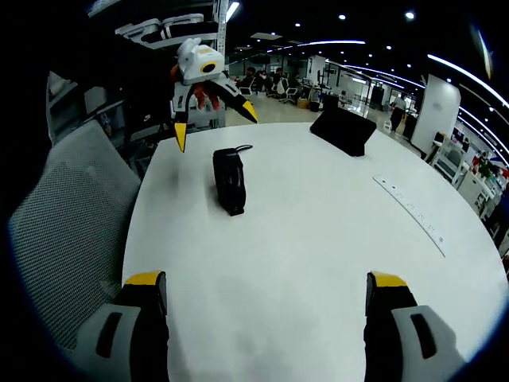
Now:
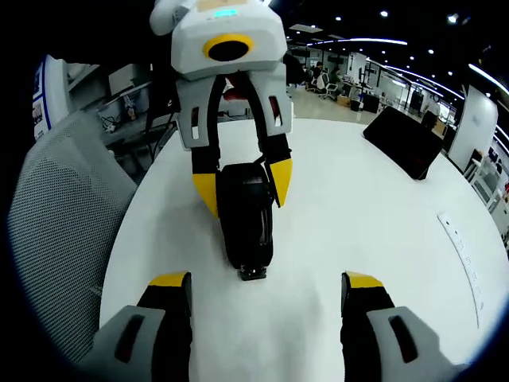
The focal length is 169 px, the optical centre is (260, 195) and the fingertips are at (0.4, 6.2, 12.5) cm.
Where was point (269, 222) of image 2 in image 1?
[242, 175]
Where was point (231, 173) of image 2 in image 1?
[218, 153]
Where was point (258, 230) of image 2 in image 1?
[236, 182]
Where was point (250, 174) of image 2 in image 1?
[229, 152]
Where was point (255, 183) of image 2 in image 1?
[232, 155]
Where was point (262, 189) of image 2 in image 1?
[237, 158]
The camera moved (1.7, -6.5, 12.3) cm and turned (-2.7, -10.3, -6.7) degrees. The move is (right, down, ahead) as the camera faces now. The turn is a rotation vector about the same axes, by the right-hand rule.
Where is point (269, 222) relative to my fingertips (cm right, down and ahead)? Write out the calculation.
Same point in image 1: (242, 175)
Lens distortion: small
Without the rotation = (242, 175) rotated by (2.7, 10.3, 6.7) degrees = (275, 167)
Parallax in y = 167 − 222 = -55 px
Pixels from centre = 167 − 195 = -28 px
Depth = (focal length × move down − pixels from centre × move ahead) ÷ parallax = (169 × (-6.5) − (-28) × 12.3) ÷ (-55) = (-1098.5 − (-344.4)) ÷ (-55) = -754.1 ÷ (-55) = 13.7 cm
Right of the camera = (x − centre x) × depth ÷ focal length = (269 − 260) × 13.7 ÷ 169 = 0.7 cm
Down from the camera = (y − centre y) × depth ÷ focal length = (222 − 195) × 13.7 ÷ 169 = 2.2 cm
Offset = (right, down, depth) − fingertips = (0.7, 2.2, 13.7) − (0.4, 6.2, 12.5) = (0.3, -4.0, 1.2) cm
Would closing now pinch that exact spot? no
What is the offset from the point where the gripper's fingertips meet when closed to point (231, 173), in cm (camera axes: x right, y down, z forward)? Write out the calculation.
Same point in image 1: (218, 153)
Lens distortion: too large to triangulate
Estimated depth ≈ 14.0 cm
Right of the camera = (x − centre x) × depth ÷ focal length = (231 − 260) × 14.0 ÷ 169 = -2.4 cm
Down from the camera = (y − centre y) × depth ÷ focal length = (173 − 195) × 14.0 ÷ 169 = -1.8 cm
Offset = (right, down, depth) − fingertips = (-2.4, -1.8, 14.0) − (0.4, 6.2, 12.5) = (-2.8, -8.0, 1.5) cm
Would closing now pinch that exact spot? no
